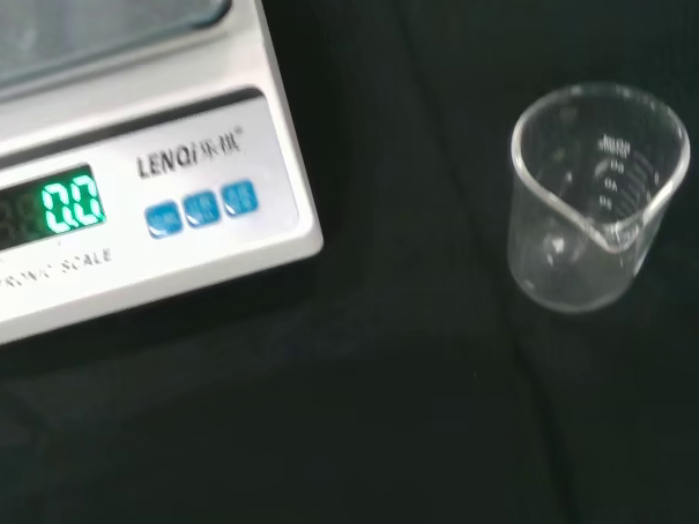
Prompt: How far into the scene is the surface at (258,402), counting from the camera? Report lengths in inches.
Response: 10.9 inches.

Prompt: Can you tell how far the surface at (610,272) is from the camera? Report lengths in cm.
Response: 24.5 centimeters.

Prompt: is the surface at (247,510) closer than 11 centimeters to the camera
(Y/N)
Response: N.

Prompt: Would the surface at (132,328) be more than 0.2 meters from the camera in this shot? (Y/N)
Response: Y.

